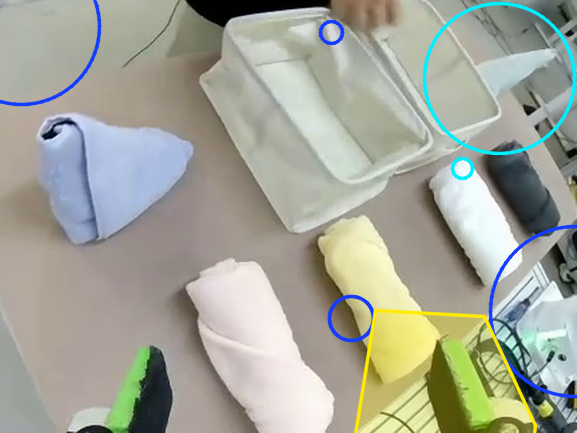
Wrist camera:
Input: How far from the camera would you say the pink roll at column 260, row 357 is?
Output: 20.7 inches.
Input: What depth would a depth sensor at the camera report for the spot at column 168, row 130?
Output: 25.3 inches.
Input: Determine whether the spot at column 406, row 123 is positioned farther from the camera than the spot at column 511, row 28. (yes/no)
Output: No.
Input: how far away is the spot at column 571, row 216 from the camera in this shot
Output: 41.5 inches.
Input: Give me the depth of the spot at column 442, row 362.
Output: 5.2 inches.
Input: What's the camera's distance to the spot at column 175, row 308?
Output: 21.9 inches.
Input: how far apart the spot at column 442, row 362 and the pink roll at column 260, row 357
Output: 16.5 inches.
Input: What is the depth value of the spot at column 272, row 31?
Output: 27.7 inches.
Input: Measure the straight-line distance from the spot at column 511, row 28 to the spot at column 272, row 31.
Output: 141.8 inches.
